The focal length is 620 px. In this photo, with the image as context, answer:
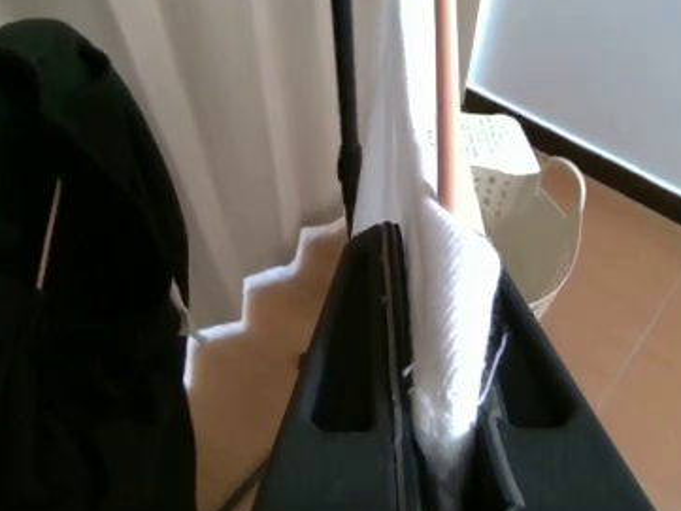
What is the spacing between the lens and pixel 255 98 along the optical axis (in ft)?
3.412

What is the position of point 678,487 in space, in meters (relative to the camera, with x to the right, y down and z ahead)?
(0.646, 0.444, 1.113)

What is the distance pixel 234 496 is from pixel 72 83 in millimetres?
979

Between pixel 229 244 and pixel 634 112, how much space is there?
0.953m

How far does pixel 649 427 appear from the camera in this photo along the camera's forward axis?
46.97 inches

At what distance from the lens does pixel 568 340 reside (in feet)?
4.409

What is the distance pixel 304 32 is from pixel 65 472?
0.824m

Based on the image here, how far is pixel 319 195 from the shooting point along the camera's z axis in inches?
54.57

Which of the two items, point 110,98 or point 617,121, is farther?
point 617,121

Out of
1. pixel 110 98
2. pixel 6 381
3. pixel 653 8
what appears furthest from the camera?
pixel 653 8

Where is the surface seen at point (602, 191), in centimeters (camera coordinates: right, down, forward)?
(69.7, -17.0, 158.5)

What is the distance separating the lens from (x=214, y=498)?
4.033ft

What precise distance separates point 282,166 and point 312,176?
11.1 cm

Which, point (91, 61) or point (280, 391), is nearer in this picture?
point (91, 61)

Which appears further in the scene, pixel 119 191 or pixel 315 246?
pixel 315 246

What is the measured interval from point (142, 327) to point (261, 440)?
2.981ft

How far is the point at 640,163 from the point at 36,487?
1.460 m

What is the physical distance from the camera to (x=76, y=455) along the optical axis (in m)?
0.371

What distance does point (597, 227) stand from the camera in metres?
1.524

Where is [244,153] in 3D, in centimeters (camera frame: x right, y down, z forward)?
(-17.1, -18.3, 111.4)

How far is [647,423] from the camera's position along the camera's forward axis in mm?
1199

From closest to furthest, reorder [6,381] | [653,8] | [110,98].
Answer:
[6,381]
[110,98]
[653,8]

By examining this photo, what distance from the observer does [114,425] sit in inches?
16.15
